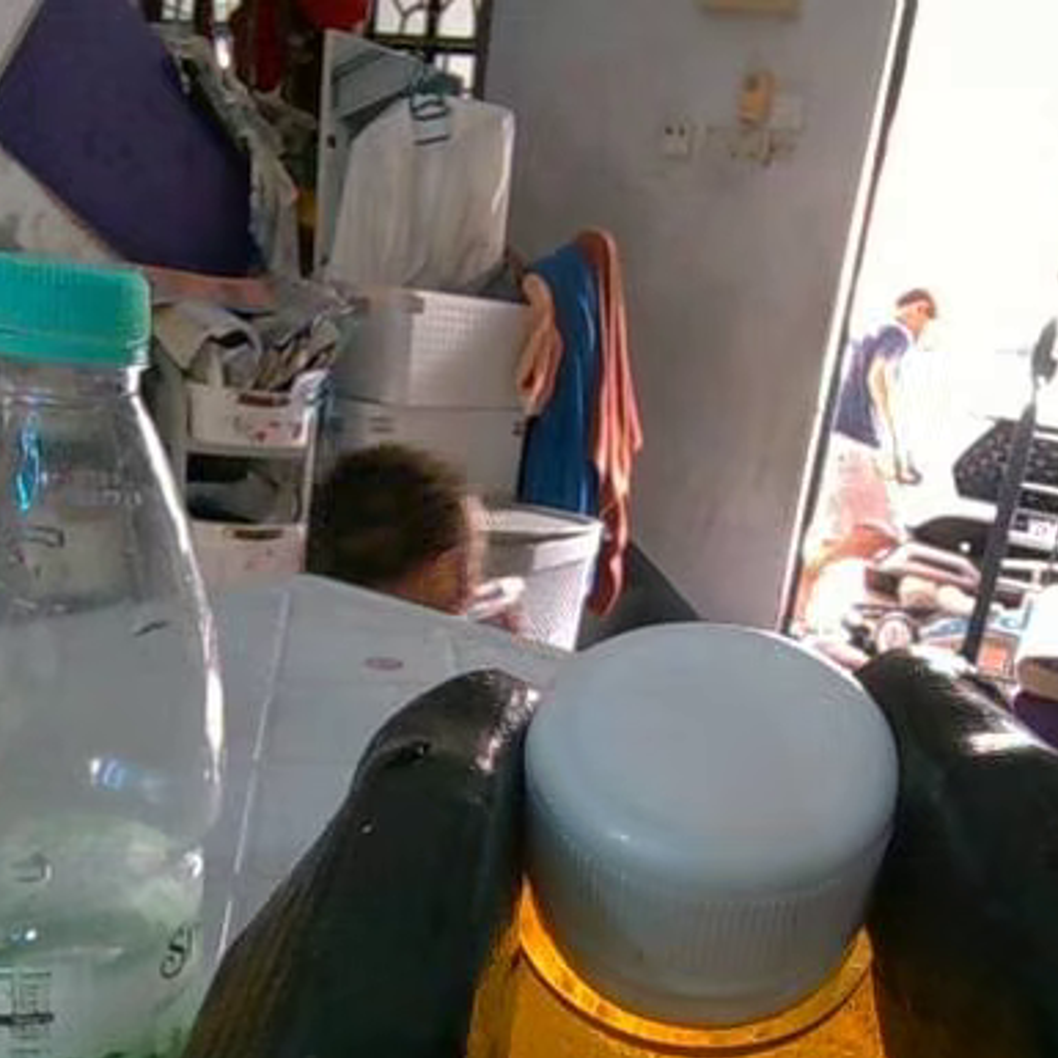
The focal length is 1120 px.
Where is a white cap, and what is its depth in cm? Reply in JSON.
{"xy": [713, 770], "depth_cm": 7.8}
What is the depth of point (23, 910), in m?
0.19
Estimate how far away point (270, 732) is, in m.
0.52
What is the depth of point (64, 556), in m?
0.19
